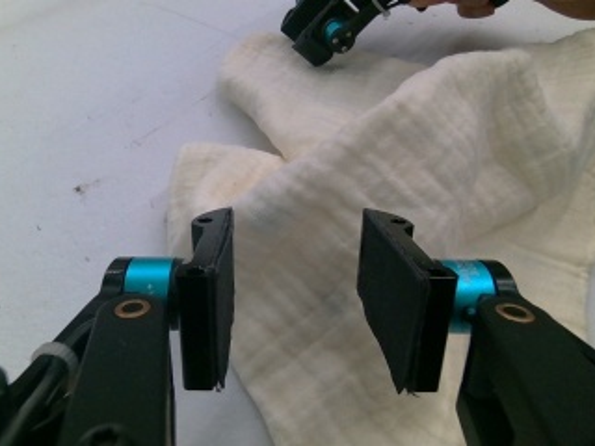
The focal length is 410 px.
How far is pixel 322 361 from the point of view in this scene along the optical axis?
131 mm

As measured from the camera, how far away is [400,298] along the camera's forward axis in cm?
8.1

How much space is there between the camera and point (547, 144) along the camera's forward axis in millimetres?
179

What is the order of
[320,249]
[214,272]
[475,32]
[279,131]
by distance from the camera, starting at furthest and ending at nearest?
[475,32] > [279,131] > [320,249] > [214,272]

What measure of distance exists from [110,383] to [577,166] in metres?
0.213

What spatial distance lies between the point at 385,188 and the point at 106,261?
11.9cm

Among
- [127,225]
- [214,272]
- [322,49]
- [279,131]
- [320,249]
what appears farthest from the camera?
[322,49]

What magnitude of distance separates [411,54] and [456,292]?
261 millimetres

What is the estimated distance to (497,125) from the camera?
175 millimetres

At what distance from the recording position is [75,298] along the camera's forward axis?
0.510 ft

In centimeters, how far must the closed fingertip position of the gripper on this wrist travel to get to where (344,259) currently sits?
2.6

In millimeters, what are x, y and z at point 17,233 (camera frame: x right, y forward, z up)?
(-127, 172, -5)

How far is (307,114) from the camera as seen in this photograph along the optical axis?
0.743ft

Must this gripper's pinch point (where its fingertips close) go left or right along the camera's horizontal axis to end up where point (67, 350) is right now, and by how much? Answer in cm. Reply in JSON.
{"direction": "left", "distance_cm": 3.6}

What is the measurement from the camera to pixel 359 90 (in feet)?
0.820

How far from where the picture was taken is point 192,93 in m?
0.248

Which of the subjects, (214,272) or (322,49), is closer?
(214,272)

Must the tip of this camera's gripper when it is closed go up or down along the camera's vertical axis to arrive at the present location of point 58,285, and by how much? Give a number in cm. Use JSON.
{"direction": "down", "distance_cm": 1.8}

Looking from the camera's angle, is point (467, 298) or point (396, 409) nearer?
point (467, 298)

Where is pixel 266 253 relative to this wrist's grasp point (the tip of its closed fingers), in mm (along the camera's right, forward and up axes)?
(-9, 18, -3)

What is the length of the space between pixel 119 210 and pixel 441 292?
15.7 centimetres

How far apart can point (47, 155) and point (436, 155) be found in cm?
19.2

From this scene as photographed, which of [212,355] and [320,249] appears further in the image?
[320,249]

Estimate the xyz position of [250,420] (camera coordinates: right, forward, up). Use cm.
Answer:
(-1.6, 13.6, -6.7)

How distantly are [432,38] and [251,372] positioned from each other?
0.285 metres

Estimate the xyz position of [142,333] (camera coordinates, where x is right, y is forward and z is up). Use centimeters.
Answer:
(-2.4, 6.1, -1.7)

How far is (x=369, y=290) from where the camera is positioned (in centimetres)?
9.9
